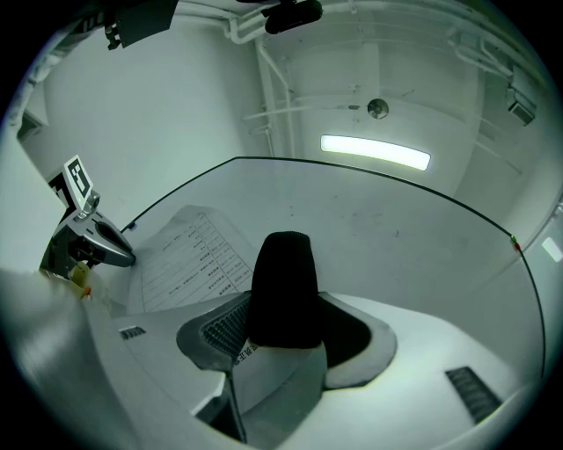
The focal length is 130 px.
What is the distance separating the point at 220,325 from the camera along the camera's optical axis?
61 mm

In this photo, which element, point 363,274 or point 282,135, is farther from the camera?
point 282,135

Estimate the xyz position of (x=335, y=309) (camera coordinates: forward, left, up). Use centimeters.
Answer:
(7.4, -3.3, -5.6)

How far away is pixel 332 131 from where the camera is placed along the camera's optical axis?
1.477m

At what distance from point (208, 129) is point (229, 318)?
1.734 metres

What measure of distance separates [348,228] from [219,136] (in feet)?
5.660

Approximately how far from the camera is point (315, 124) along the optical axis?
1.518m

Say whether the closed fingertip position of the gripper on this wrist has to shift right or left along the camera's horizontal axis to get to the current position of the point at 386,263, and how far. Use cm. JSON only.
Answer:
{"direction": "right", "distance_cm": 13.3}

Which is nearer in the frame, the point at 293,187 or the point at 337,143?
the point at 293,187

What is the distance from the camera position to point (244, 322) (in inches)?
3.49

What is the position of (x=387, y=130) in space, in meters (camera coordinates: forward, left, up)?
(1.133, -1.222, 1.108)

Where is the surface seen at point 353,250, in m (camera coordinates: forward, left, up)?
(0.157, -0.088, -0.033)

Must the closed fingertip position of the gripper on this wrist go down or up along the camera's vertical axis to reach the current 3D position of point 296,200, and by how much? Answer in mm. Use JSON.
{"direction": "up", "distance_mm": 97}

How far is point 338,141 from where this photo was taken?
124.0 cm

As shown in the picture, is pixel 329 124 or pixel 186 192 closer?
pixel 186 192

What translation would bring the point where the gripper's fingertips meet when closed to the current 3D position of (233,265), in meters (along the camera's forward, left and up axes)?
(0.050, 0.056, 0.001)

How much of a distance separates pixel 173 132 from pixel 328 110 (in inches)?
69.07

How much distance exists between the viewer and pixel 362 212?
0.209m

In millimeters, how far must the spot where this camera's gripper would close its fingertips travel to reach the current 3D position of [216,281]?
82

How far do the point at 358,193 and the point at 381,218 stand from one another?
0.080m

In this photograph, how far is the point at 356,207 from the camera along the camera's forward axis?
0.718 feet

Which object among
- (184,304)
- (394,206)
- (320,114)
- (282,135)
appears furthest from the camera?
(282,135)

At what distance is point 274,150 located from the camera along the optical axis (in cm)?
192.9

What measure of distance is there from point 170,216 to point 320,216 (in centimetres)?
34.3

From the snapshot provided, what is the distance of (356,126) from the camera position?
128.2 cm

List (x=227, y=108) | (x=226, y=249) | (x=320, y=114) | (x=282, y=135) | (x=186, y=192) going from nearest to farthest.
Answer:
(x=226, y=249) < (x=186, y=192) < (x=227, y=108) < (x=320, y=114) < (x=282, y=135)

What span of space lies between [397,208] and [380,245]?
0.115 m
